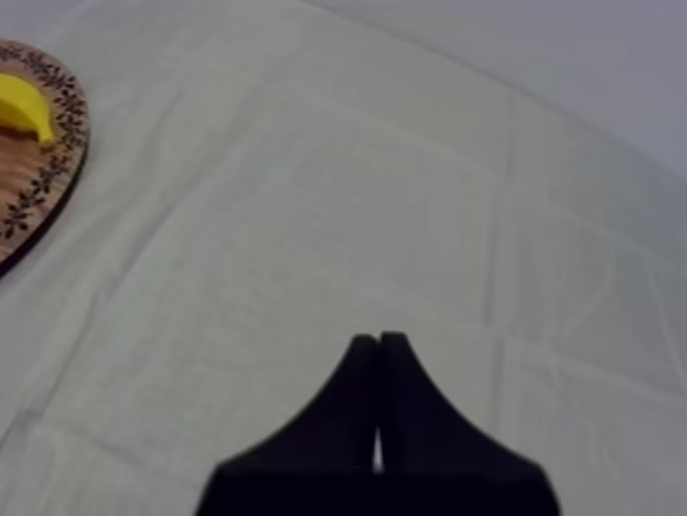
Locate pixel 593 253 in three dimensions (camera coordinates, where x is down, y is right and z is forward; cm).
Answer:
(-0.4, 21.3, 42.1)

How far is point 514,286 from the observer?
373 mm

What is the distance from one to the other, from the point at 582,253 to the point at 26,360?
0.415 m

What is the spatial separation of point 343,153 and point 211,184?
113 mm

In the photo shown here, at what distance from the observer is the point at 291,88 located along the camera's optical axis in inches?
18.54

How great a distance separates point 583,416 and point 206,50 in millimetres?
460

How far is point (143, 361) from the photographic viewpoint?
0.897ft

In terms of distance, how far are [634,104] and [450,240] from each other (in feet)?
1.211

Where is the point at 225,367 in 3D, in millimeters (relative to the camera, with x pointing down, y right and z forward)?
(59, -65, 284)

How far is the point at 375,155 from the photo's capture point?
0.433 meters

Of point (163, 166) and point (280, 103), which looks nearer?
point (163, 166)

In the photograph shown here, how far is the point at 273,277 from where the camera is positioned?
33.1 centimetres

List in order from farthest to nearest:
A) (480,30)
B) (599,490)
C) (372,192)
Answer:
(480,30)
(372,192)
(599,490)

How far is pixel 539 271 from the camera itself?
0.390 metres

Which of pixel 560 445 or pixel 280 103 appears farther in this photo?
pixel 280 103

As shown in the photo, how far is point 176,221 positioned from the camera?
1.121 ft

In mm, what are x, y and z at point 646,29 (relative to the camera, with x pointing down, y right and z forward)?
(-269, 345, 505)

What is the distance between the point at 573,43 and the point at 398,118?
257 mm

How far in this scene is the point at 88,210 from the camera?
0.329m

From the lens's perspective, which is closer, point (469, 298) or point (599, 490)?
point (599, 490)

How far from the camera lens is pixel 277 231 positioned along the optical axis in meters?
0.355

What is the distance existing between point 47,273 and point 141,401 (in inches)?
4.15

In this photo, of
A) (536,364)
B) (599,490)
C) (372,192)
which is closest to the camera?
(599,490)
